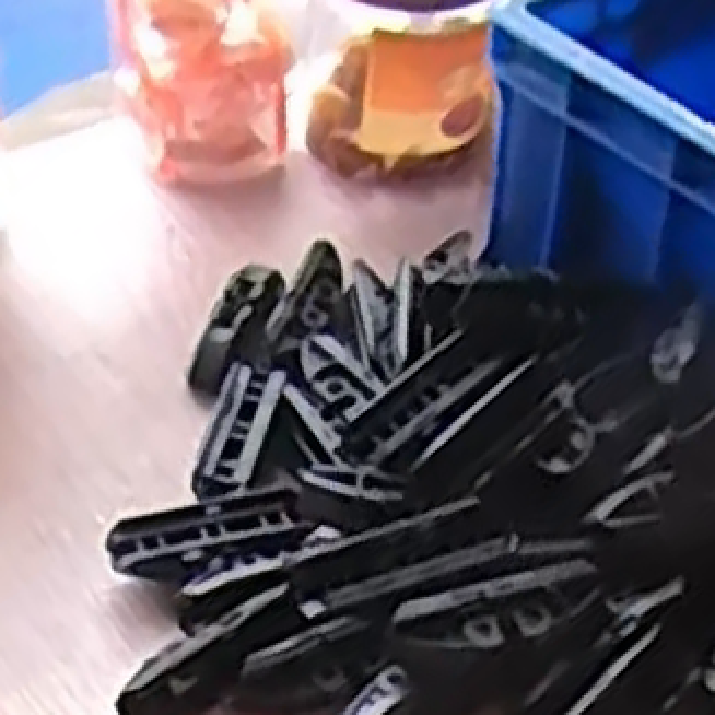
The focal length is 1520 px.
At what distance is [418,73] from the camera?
682mm

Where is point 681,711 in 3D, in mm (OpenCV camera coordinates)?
(98, 108, 467)

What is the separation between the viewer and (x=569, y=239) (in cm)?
58.5

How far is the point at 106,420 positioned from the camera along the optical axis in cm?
57.9

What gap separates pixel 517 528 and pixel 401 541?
0.038 m

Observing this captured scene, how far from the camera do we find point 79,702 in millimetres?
475

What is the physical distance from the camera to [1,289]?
63.7 cm

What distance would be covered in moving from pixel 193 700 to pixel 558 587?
0.120m

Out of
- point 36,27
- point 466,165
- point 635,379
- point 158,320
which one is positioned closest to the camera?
point 635,379

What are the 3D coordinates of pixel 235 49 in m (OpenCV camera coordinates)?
(-0.054, -0.134, 0.678)

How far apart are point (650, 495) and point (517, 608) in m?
0.055

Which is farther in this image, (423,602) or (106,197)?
(106,197)

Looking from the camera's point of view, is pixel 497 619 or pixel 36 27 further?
pixel 36 27

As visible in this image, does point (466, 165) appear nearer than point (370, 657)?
No

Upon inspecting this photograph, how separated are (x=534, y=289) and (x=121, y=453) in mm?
162

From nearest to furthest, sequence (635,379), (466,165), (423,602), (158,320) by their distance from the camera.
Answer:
(423,602) < (635,379) < (158,320) < (466,165)

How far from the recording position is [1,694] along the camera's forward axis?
18.50 inches

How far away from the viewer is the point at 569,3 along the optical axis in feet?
1.974

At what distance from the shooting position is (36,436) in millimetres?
572

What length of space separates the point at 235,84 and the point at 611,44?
162 mm

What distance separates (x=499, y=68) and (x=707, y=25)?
112mm

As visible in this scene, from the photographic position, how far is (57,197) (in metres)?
0.678

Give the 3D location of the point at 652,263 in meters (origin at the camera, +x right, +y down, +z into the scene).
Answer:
(0.102, -0.032, 0.548)
